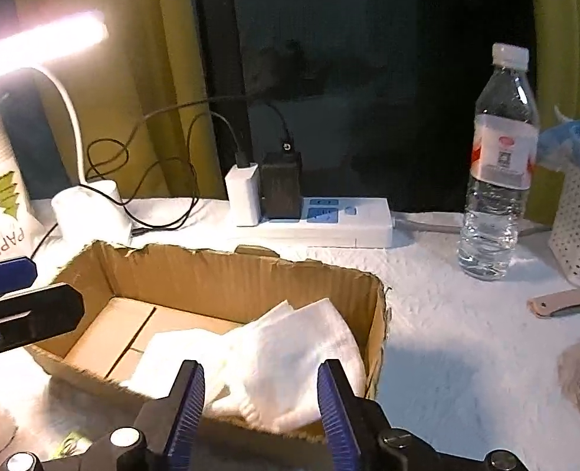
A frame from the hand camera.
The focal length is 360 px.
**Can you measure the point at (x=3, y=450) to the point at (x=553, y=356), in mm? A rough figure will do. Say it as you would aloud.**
four hundred thirty-eight millimetres

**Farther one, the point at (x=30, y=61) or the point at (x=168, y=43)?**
the point at (x=168, y=43)

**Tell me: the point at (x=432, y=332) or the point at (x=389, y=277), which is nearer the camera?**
the point at (x=432, y=332)

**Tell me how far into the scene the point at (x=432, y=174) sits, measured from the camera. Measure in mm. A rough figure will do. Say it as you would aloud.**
eight hundred seven millimetres

